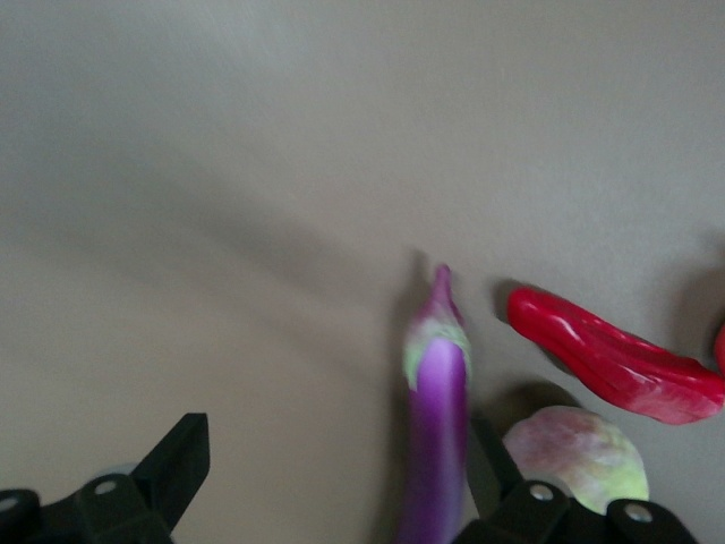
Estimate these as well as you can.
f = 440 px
does the gripper need to shift left to line up with the pale fruit
(yes/no)
=> no
Tell me the gap between the fingertips and the eggplant. Tell me briefly.
=> About 0.118 meters from the eggplant.
In 3D, how far are the fingertips from the chili? Tell me briefly.
=> It measures 0.164 meters.
how far till the fingertips are even with the pale fruit
Tell me briefly.
=> 0.070 meters forward.
